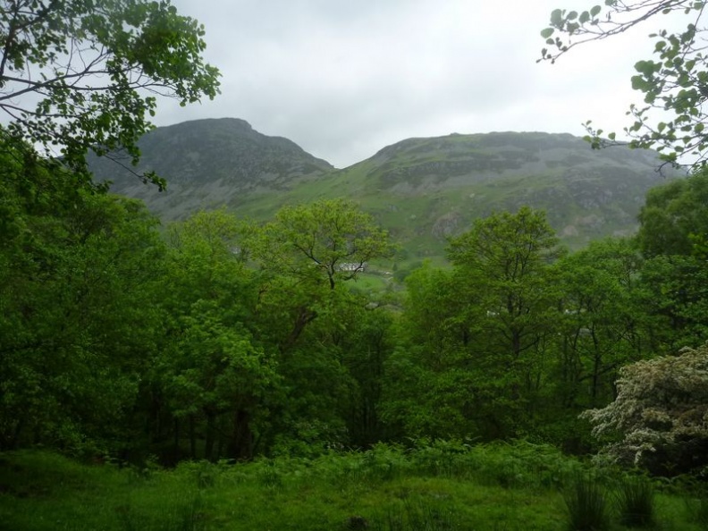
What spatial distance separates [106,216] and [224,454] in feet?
52.6

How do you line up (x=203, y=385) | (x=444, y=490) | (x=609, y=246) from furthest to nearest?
(x=609, y=246)
(x=203, y=385)
(x=444, y=490)

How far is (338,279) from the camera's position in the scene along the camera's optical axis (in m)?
24.1

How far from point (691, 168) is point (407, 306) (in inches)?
1057

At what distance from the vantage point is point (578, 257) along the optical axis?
1119 inches

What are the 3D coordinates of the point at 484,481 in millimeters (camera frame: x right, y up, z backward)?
(3455, -5695, -12453)

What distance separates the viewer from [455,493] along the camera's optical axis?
37.0 feet

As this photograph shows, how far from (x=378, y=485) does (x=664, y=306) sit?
59.7 feet

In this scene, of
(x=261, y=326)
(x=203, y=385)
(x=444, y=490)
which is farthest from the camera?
(x=261, y=326)

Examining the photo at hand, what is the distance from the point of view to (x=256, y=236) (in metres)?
40.1

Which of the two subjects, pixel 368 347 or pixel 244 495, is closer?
pixel 244 495

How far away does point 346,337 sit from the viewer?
31562mm

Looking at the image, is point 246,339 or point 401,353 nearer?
point 246,339

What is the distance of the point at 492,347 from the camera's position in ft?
86.1

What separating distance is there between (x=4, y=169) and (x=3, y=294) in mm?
5909

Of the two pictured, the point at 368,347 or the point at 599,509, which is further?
the point at 368,347

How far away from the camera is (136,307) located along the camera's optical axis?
58.7 ft

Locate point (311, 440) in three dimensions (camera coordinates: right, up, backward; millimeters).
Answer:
(-1723, -7092, -19156)

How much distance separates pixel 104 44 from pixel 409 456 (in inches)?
508

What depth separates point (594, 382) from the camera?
82.3 feet

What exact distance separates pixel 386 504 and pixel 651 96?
921 cm

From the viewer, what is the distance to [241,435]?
21.4 meters

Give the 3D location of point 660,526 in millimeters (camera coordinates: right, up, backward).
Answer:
(5878, -5020, -9062)
